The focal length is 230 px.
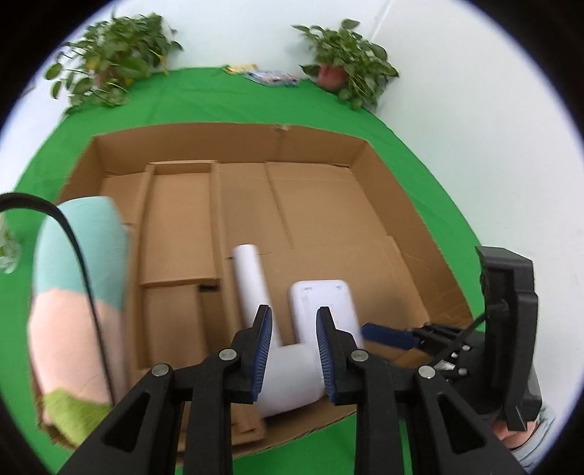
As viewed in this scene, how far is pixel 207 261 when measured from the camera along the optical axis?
18.5 centimetres

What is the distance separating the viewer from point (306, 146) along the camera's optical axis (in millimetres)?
338

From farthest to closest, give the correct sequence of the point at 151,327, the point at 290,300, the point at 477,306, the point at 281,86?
1. the point at 281,86
2. the point at 477,306
3. the point at 290,300
4. the point at 151,327

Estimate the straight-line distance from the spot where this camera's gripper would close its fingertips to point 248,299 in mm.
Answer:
70

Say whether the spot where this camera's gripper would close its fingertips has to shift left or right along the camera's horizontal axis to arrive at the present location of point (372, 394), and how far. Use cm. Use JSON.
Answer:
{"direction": "right", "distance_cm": 2.4}

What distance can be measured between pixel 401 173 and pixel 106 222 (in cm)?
61.6

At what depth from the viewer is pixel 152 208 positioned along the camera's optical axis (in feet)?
0.62

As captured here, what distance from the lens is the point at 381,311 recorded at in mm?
262

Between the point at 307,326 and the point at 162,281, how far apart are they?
137 millimetres

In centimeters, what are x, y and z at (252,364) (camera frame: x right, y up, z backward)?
(-1.5, -4.0, -7.2)

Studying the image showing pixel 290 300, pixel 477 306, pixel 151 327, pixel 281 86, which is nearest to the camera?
pixel 151 327

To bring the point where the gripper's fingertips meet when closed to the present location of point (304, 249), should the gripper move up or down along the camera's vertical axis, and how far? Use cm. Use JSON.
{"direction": "up", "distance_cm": 3.8}

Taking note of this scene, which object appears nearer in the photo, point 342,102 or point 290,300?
point 290,300

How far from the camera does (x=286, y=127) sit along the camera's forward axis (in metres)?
0.30

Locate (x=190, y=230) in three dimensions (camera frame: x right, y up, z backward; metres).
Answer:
(-0.096, 0.020, -0.193)

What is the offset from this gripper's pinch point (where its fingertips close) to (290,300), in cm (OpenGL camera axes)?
(-0.3, -1.5, -9.9)

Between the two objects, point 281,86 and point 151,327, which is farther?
point 281,86

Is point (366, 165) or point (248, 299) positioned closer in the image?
point (248, 299)

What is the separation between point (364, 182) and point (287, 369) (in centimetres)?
33.3

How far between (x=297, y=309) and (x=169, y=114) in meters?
0.50

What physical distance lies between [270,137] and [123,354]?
32.0cm

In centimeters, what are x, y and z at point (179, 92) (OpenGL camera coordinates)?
(-32.6, 45.4, -46.1)

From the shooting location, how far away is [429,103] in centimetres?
55.2

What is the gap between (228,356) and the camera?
0.07 metres

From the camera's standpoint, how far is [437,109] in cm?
53.3

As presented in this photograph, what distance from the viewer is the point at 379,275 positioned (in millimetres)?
291

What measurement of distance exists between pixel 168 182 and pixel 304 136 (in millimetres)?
215
